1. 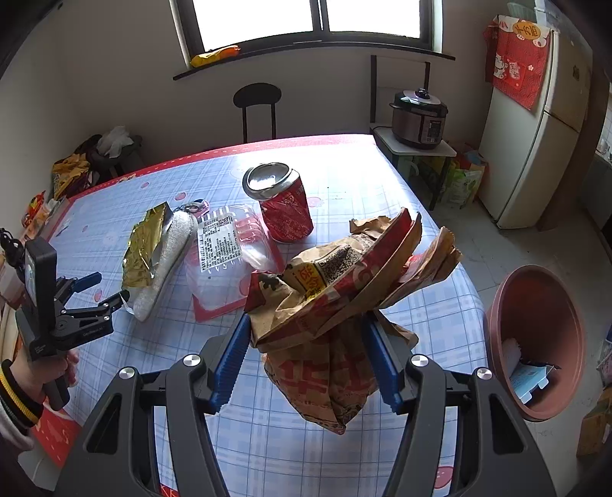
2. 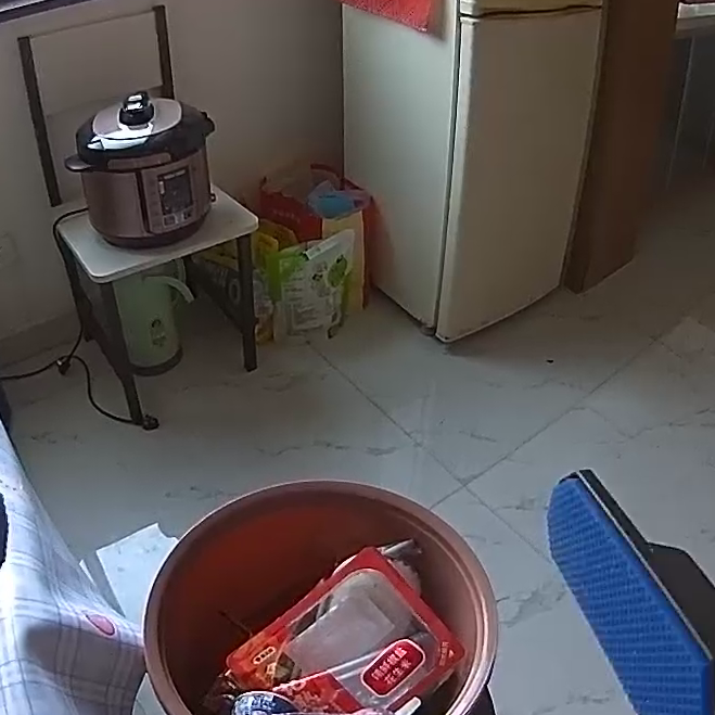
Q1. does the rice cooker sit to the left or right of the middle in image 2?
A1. left

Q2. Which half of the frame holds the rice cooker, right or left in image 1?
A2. right

